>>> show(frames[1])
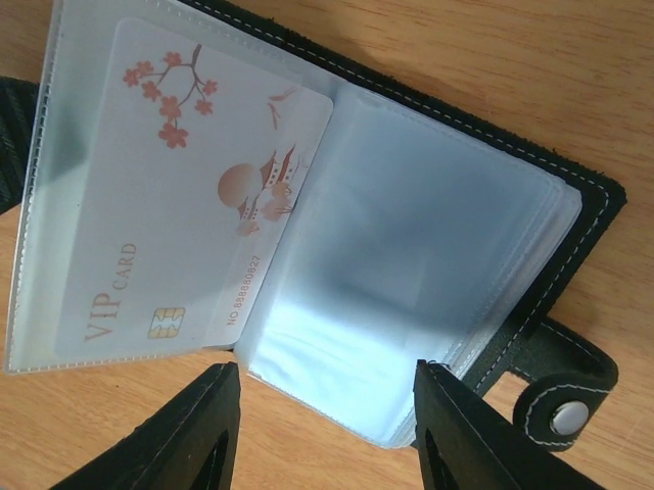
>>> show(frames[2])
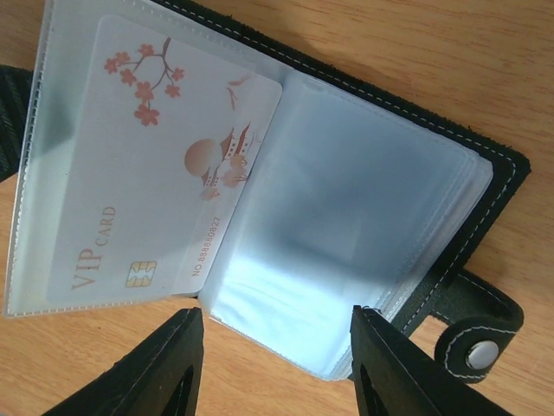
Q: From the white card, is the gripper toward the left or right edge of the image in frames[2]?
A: Right
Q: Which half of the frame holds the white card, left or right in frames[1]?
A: Left
